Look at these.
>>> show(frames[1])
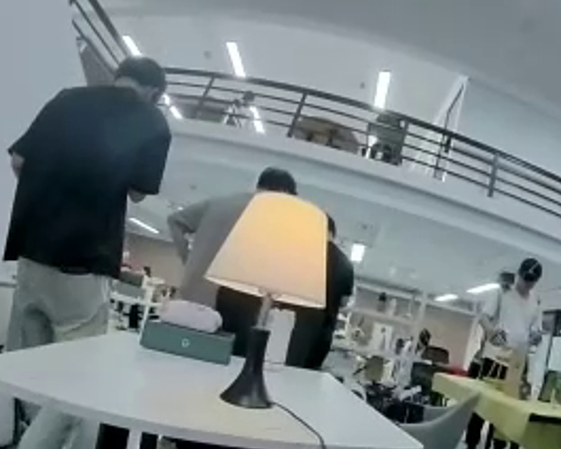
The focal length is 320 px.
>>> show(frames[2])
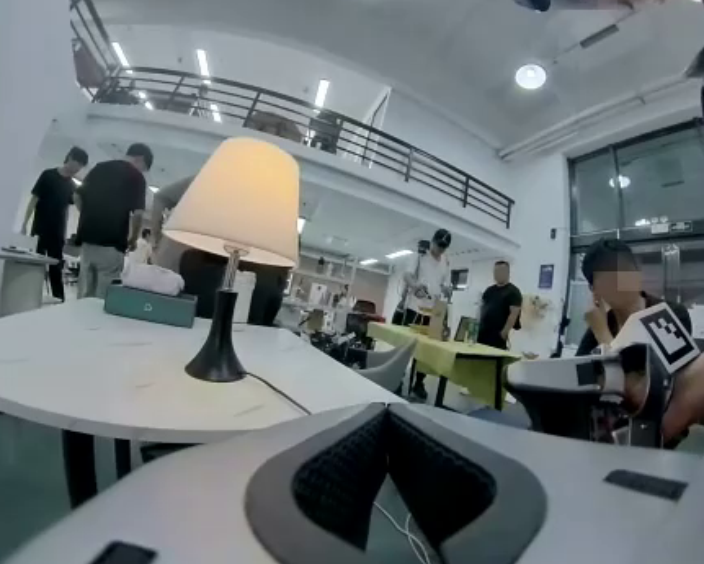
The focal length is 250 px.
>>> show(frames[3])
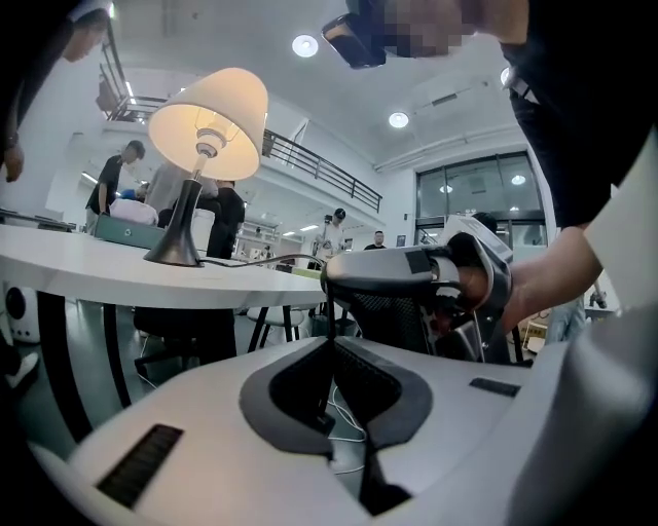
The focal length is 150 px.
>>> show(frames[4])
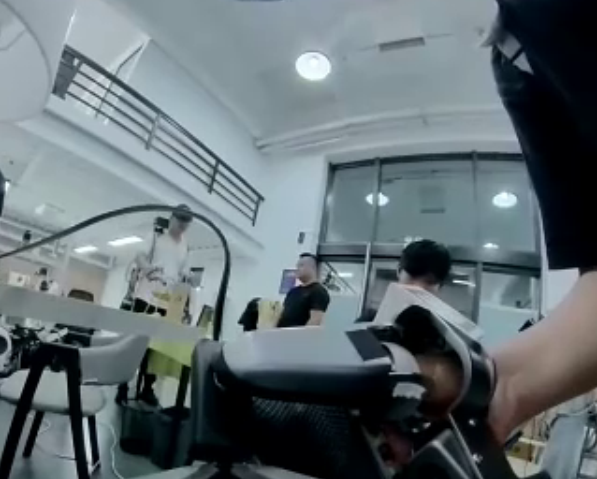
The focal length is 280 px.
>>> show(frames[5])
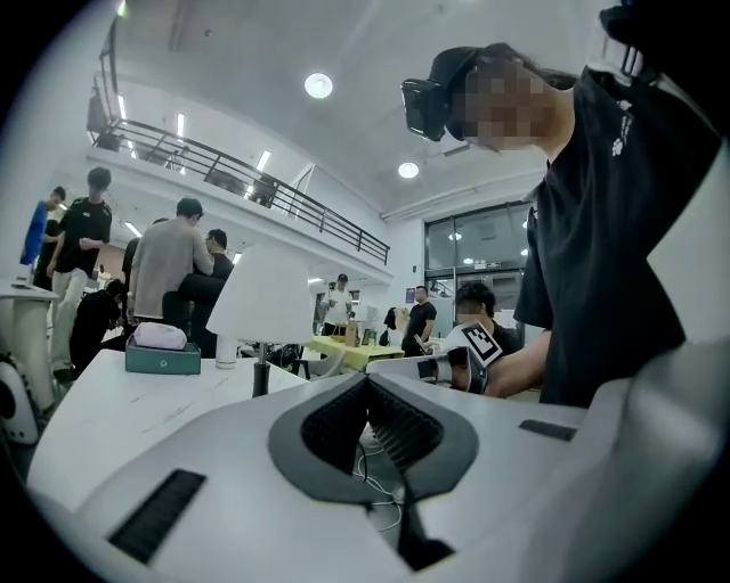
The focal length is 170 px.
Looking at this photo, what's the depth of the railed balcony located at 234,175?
2.51 meters

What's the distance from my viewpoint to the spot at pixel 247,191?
2.69 meters

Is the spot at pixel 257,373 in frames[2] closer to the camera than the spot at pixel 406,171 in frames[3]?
Yes

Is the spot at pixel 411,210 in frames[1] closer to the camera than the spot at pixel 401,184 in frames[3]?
Yes

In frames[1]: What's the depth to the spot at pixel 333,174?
3.69 meters

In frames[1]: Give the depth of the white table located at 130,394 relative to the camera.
0.44 meters

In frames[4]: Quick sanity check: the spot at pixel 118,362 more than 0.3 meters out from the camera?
Yes

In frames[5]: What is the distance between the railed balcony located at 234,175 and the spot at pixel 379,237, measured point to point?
4.19 meters

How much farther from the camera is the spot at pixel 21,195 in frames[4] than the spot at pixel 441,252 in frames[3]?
2.79 meters

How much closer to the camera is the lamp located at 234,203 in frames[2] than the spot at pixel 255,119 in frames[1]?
3.75 meters

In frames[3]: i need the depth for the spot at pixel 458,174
3.19 meters

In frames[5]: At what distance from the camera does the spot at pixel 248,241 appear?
3.20 meters

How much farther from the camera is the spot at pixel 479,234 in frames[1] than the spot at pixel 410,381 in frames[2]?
0.77 meters

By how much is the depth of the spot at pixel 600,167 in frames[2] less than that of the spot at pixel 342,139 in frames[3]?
1.18 meters

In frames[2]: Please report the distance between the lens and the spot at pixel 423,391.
2.39 meters

